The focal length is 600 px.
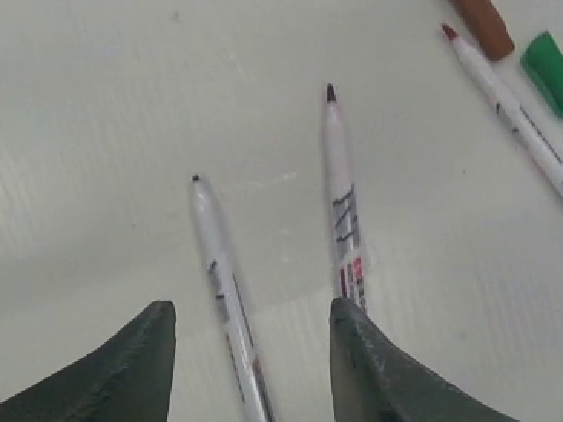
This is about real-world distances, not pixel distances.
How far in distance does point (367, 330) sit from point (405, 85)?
142 mm

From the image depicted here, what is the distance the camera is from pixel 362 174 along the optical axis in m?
0.24

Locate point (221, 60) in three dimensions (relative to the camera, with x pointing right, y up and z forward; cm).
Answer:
(-2.2, 5.6, 22.4)

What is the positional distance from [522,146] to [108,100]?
16.9 centimetres

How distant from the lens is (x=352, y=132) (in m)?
0.24

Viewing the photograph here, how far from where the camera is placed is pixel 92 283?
0.739ft

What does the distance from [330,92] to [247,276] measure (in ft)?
0.26

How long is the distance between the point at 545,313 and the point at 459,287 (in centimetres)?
4.5

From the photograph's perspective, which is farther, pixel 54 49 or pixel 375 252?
pixel 375 252

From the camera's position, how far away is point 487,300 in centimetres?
25.7

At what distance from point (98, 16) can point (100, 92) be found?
0.03m

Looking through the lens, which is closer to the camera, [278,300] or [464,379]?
[278,300]

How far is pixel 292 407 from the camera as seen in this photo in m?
0.25

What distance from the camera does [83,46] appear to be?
21.4cm

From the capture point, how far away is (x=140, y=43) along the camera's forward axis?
21.8 centimetres

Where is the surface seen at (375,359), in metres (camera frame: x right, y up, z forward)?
(0.016, -0.026, 0.104)

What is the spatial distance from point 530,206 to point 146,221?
0.16 m

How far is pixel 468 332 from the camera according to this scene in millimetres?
257

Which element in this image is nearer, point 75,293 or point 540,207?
point 75,293

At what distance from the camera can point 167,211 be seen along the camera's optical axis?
0.23 meters

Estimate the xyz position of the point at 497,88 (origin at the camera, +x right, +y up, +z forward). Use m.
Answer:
(0.087, 0.049, 0.239)

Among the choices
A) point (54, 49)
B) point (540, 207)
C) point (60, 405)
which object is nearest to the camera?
point (60, 405)

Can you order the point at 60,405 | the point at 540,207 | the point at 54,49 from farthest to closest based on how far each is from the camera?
the point at 540,207 > the point at 54,49 > the point at 60,405
